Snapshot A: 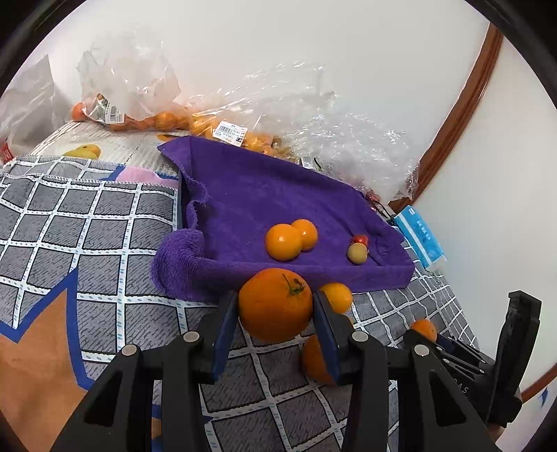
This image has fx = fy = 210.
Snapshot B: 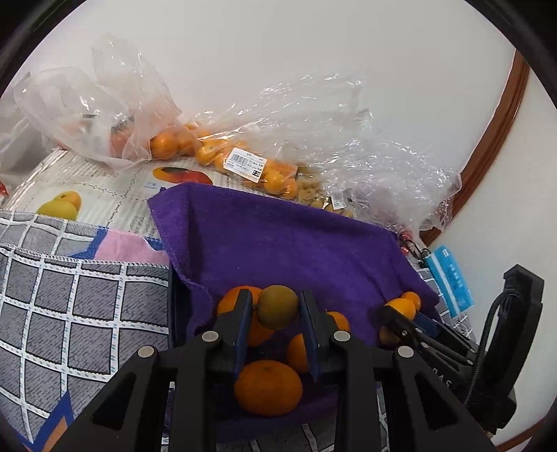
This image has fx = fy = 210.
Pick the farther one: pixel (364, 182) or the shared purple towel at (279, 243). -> pixel (364, 182)
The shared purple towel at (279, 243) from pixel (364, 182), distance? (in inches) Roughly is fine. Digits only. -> 8
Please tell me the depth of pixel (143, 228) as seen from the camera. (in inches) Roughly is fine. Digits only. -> 7
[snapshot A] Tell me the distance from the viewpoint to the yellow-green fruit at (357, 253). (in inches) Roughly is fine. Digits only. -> 10
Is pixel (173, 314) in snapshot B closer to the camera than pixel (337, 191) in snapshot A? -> yep
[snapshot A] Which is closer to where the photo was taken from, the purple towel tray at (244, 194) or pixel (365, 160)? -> purple towel tray at (244, 194)
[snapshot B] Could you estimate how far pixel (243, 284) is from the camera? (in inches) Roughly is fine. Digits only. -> 7
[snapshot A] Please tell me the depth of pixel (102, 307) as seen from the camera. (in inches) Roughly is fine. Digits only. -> 4
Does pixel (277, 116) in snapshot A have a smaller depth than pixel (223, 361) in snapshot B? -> nope
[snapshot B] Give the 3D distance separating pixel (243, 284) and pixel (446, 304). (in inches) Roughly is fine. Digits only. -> 16
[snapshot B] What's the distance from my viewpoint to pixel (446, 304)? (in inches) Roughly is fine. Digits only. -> 12
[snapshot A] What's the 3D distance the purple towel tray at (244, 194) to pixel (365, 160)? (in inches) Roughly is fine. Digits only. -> 11
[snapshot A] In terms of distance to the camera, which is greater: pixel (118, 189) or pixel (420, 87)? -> pixel (420, 87)
